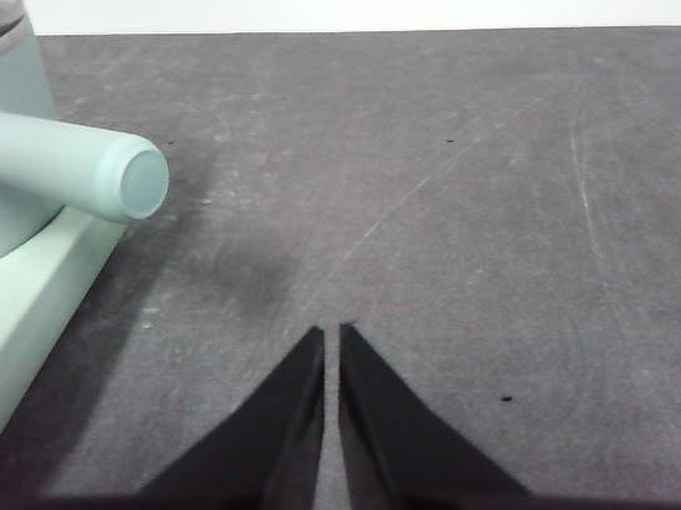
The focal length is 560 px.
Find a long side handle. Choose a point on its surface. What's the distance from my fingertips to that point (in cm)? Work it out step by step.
Where the fingertips would meet: pixel (333, 344), depth ≈ 12.3 cm
Long side handle: pixel (52, 163), depth ≈ 19.3 cm
Forward = object depth - fingertip depth = 19.3 - 12.3 = 7.0 cm
Right of the fingertips ≈ -9.6 cm
Down from the fingertips ≈ -4.6 cm
Total distance = √(forward² + right² + down²) = √(7.0² + (-9.6)² + (-4.6)²) = 12.7 cm
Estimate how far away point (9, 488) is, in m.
0.216
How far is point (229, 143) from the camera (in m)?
0.450
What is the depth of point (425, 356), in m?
0.266
